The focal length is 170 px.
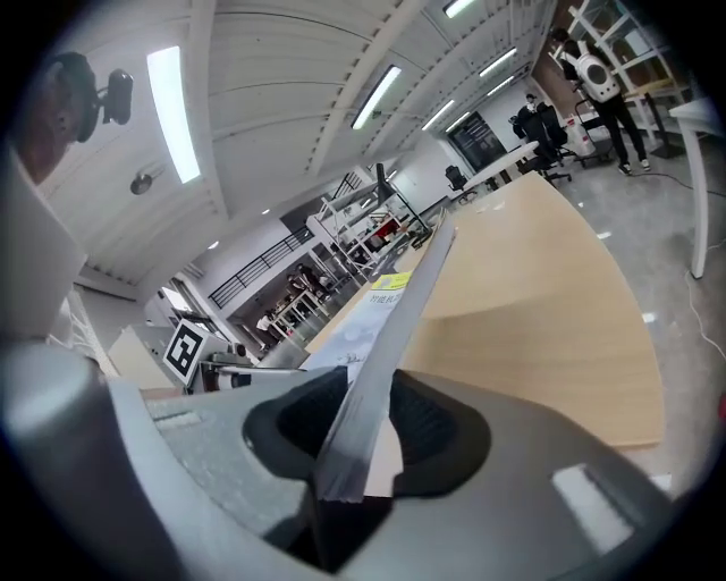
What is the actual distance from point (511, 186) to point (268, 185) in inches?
133.94

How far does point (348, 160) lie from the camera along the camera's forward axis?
12.218ft

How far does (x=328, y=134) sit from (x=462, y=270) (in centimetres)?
323.0

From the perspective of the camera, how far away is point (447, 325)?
11.08 inches

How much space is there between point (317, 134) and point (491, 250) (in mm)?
3280

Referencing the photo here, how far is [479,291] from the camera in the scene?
0.28 meters

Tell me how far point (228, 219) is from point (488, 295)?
3.29 meters

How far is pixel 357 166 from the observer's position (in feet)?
12.69

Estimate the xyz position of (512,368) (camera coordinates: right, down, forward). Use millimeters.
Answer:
(159, 90, 147)

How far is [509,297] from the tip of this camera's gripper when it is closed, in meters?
0.25

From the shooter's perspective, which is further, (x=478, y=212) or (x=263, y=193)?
(x=263, y=193)

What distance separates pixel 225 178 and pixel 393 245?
2.94m

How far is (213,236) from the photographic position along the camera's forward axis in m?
2.10

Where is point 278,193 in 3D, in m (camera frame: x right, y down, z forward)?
(-1.672, -1.732, 2.770)

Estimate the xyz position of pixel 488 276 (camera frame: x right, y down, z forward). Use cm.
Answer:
(23.3, -2.0, 29.5)

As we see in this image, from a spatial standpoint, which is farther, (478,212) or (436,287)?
(478,212)

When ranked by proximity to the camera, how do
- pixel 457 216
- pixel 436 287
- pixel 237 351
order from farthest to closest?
1. pixel 457 216
2. pixel 436 287
3. pixel 237 351

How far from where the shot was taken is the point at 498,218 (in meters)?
0.44

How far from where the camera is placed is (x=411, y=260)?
0.77 meters

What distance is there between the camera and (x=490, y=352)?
18.3 cm

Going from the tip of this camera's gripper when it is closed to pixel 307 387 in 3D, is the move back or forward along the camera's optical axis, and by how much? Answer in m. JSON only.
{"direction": "back", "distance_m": 0.031}

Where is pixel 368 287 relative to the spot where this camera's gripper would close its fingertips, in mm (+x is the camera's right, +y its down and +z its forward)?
(6, -46, 857)

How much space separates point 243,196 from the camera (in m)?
2.30

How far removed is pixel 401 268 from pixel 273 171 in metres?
2.98

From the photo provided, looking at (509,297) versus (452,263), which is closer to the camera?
(509,297)

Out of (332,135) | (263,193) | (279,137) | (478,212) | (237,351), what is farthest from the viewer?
(263,193)

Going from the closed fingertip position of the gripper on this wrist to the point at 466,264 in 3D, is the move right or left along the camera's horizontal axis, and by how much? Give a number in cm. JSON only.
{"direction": "right", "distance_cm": 24.8}
